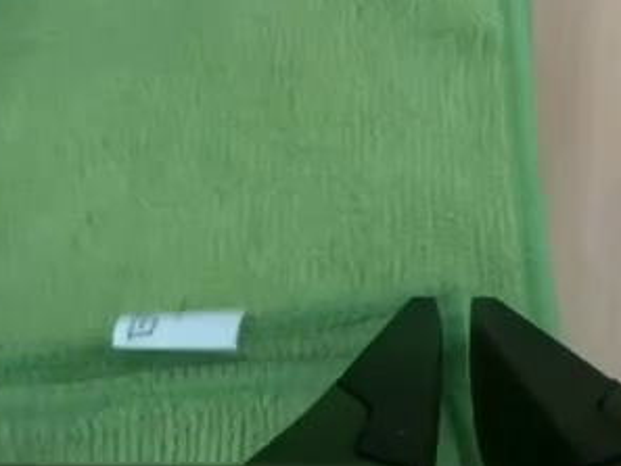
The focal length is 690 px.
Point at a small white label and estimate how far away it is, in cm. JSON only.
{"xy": [180, 331], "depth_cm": 12.4}
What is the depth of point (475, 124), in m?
0.140
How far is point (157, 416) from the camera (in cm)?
11.9
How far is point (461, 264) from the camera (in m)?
0.126
